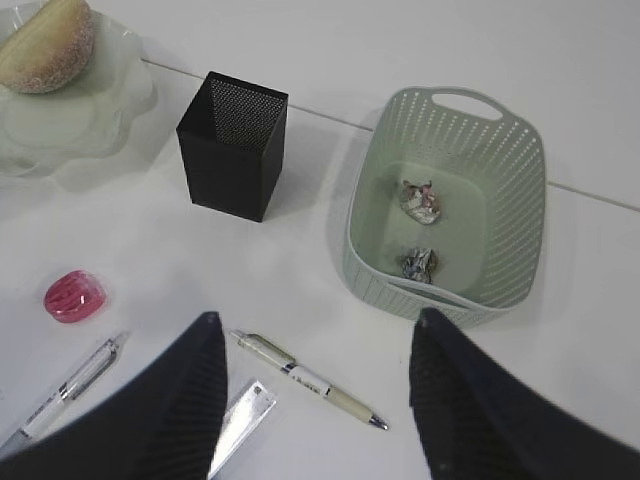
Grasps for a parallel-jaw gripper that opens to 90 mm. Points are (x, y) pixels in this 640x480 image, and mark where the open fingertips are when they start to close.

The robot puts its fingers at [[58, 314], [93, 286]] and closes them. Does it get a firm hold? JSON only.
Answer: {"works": false, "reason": "too_narrow"}

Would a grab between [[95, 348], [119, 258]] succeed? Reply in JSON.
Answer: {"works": false, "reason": "slips"}

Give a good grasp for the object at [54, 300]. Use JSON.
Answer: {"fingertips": [[40, 325], [110, 276]]}

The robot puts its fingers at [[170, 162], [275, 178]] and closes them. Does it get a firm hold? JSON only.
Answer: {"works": true}

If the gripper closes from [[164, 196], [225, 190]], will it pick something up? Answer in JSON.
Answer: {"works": false, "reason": "misses"}

